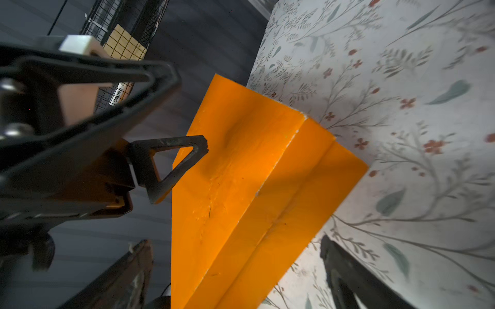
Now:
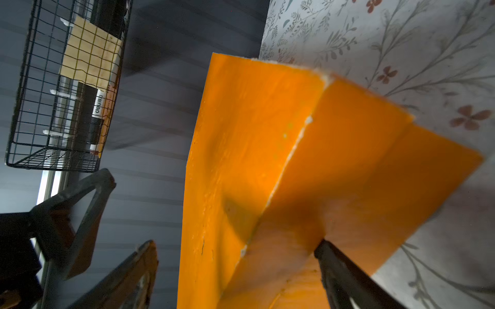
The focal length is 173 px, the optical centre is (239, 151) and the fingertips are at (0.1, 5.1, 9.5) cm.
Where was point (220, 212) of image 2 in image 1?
[230, 185]
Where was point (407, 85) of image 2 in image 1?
[338, 124]
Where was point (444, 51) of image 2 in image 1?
[354, 110]
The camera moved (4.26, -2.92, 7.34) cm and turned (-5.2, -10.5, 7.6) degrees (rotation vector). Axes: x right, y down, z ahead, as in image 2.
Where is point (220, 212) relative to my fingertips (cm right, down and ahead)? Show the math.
Same point in image 1: (230, 185)
Lens distortion: small
Corrected for the turn = (230, 185) rotated by (5.2, 10.5, -7.6) degrees = (265, 168)
Disparity in x = 265 - 220 = 45 px
Pixels from centre = 265 - 239 = 26 px
Depth = (focal length × move right - pixels from centre × move ahead) / disparity = (173 × 4.26 - 26 × 7.34) / 45 = (736.98 - 190.84) / 45 = 546.14 / 45 = 12.1 cm
Right of the camera ≈ -1.4 cm
Down from the camera ≈ 4.0 cm
From the fingertips = (right, down, depth) - fingertips = (-1.4, 4.0, 12.1) - (0.1, 5.1, 9.5) = (-1.5, -1.1, 2.6) cm
If I closed now, would that point be between the fingertips? no
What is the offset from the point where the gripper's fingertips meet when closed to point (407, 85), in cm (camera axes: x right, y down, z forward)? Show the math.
Same point in image 1: (338, 124)
Lens distortion: small
Corrected for the turn = (338, 124) rotated by (5.2, 10.5, -7.6) degrees = (382, 85)
Disparity in x = 382 - 407 = -25 px
Pixels from centre = 382 - 239 = 143 px
Depth = (focal length × move right - pixels from centre × move ahead) / disparity = (173 × 4.26 - 143 × 7.34) / (-25) = (736.98 - 1049.62) / (-25) = -312.64 / (-25) = 12.5 cm
Right of the camera ≈ 12.1 cm
Down from the camera ≈ -4.5 cm
From the fingertips = (right, down, depth) - fingertips = (12.1, -4.5, 12.5) - (0.1, 5.1, 9.5) = (12.0, -9.6, 3.0) cm
If I closed now, would that point be between the fingertips? no
